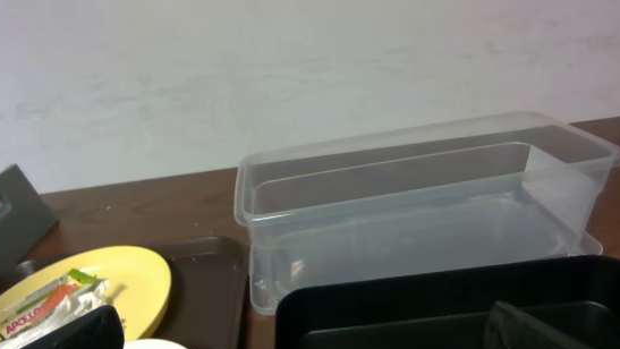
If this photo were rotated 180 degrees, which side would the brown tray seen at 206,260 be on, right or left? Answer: Right.
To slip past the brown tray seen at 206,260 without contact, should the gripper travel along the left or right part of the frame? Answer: Right.
